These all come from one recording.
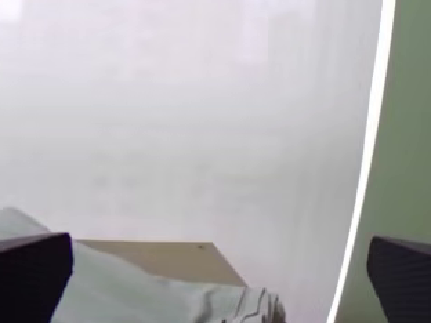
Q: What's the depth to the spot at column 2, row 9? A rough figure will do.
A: roughly 52 centimetres
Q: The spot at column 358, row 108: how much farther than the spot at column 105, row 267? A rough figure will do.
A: roughly 32 centimetres
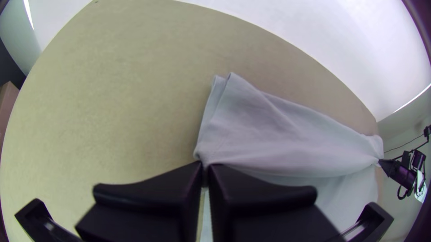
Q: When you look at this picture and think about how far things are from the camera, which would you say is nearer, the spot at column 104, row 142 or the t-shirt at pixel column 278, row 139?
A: the spot at column 104, row 142
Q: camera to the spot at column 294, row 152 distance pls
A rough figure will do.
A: roughly 16 centimetres
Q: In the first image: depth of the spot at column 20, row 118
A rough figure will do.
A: roughly 55 centimetres
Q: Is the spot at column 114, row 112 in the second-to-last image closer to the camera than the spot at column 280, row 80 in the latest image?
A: no
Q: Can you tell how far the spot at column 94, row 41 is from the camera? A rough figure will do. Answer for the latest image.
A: roughly 16 centimetres
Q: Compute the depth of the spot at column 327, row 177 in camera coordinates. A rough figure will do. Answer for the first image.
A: roughly 73 centimetres
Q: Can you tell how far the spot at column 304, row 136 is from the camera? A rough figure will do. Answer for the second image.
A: roughly 18 centimetres
